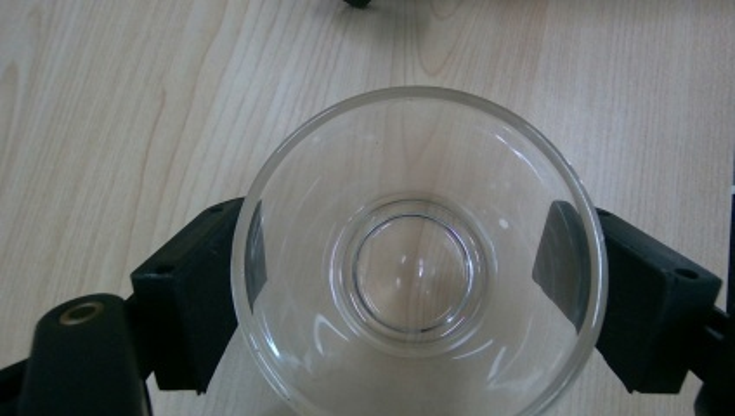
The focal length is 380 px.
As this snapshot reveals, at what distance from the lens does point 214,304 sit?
0.257 ft

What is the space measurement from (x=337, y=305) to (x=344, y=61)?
11.5cm

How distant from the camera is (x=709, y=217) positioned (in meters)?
0.146

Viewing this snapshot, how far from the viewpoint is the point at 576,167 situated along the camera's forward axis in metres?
0.157

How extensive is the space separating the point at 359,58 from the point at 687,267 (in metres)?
0.152

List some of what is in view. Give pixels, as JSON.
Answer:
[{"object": "clear glass bowl", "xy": [416, 252]}]

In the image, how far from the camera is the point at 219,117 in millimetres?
182

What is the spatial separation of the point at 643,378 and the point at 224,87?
192mm

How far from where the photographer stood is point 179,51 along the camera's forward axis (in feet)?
0.633

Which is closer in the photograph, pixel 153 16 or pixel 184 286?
pixel 184 286

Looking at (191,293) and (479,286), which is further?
(479,286)

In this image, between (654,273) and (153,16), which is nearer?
(654,273)

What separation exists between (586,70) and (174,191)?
195 mm

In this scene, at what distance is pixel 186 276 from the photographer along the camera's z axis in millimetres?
68

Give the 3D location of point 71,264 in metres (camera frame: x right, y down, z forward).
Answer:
(-0.139, 0.026, 0.176)

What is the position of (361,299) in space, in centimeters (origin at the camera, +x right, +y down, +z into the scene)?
(-0.2, 3.5, 14.6)

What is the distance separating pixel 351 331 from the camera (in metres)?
0.131

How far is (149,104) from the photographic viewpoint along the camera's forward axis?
18.8 centimetres
